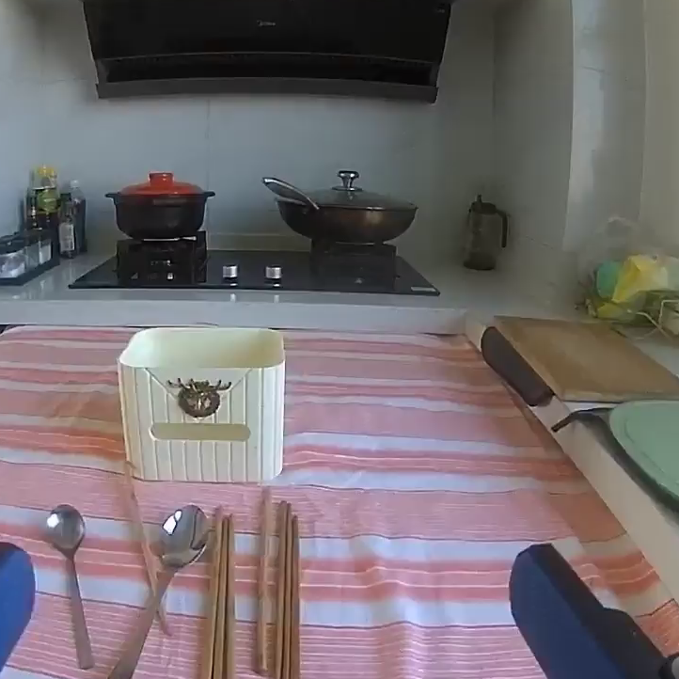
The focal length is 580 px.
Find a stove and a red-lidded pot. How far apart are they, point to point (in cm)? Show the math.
Stove: pixel (140, 264), depth ≈ 125.5 cm
Red-lidded pot: pixel (156, 209), depth ≈ 121.3 cm
Difference across the image ≈ 12.3 cm
Depth difference = 125.5 - 121.3 = 4.2 cm
Distance = √(difference across the image² + depth difference²) = √(12.3² + 4.2²) = 13.0 cm
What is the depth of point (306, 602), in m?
0.42
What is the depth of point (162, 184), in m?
1.24
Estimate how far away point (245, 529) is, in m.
0.51
